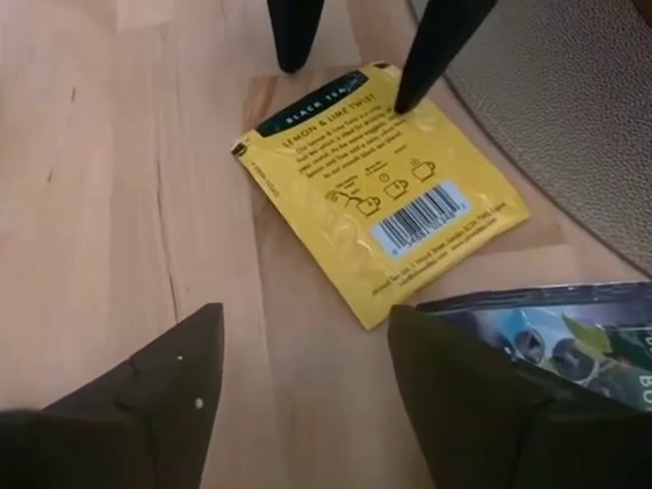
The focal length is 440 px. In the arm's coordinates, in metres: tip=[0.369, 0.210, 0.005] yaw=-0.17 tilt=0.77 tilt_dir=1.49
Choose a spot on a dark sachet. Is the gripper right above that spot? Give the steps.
Dark sachet: pixel (580, 345)
Spot straight below the gripper: (313, 338)
Error right in the picture ≈ 0.071 m
Error up in the picture ≈ -0.004 m
Picture right, in the arm's axes = (cos(yaw), sin(yaw)) = (cos(-0.17), sin(-0.17)) = (0.986, -0.169)
Picture up, in the arm's axes = (-sin(yaw), cos(yaw)) = (0.169, 0.986)
Move = error right · picture right + error up · picture up = 0.071 · (0.986, -0.169) + (-0.004) · (0.169, 0.986) = (0.069, -0.016) m
New position = tip + move = (0.369, 0.210) + (0.069, -0.016) = (0.438, 0.194) m
Distance to move = √(0.069² + (-0.016)²) = 0.071 m
Lined up (within 0.02 m)? 0.071 ≥ 0.02, so no
